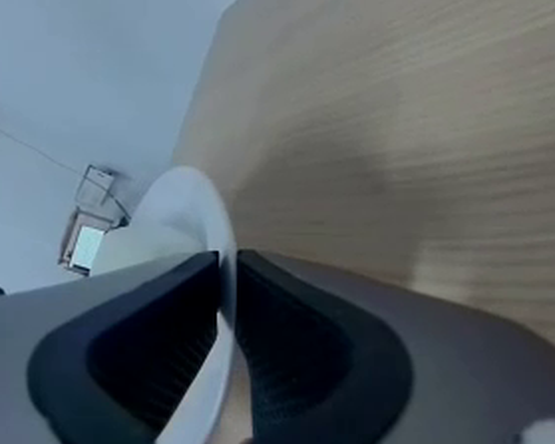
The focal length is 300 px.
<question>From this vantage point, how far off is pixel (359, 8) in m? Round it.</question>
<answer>Approximately 0.16 m.</answer>
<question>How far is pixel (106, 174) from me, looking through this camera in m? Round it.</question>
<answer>That's 1.95 m.</answer>
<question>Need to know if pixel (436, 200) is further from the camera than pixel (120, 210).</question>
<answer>Nope</answer>
